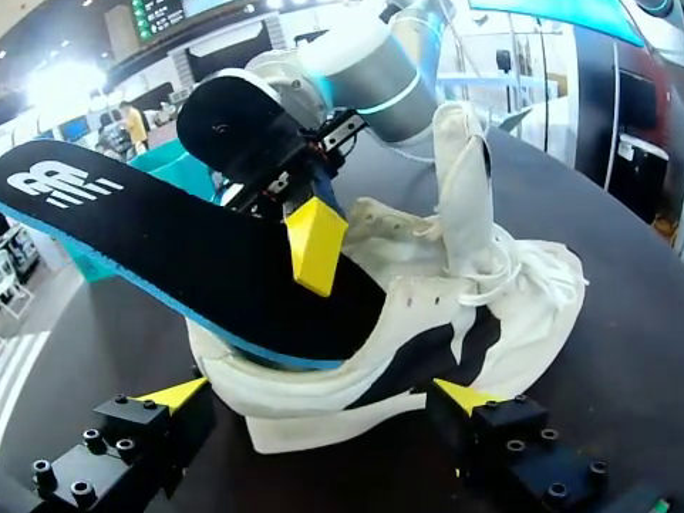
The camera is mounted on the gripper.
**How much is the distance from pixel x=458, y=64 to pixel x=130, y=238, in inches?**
208.1 in

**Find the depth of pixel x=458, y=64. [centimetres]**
387.8 cm

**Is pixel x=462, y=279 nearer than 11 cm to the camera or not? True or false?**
False

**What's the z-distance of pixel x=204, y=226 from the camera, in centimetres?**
10.8 cm

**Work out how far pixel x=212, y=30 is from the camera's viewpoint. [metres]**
4.591 m

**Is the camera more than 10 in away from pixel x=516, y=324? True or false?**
False

